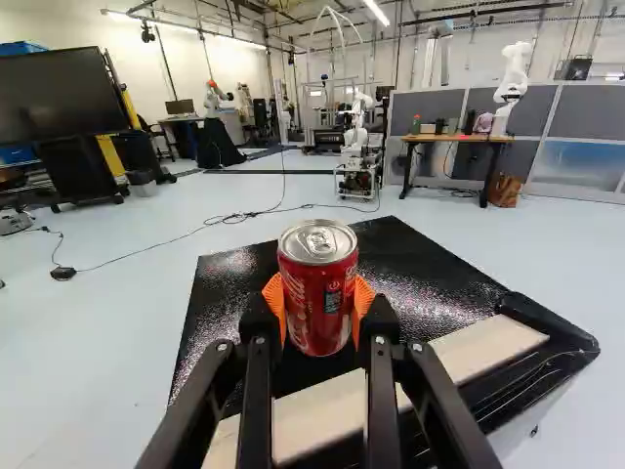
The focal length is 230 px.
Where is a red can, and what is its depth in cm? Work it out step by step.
Position in the image: (317, 290)
Opposite edges: (283, 288), (354, 288)
Span in pixels = 354 - 283 = 71 px
Physical span: about 5.1 cm
Depth = focal length * physical span / span in pixels = 230 * 5.1 / 71 = 16.5 cm
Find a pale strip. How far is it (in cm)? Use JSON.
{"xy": [327, 416], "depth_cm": 22.8}
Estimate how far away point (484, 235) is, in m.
2.09
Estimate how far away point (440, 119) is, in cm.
272.8
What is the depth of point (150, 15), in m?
4.76
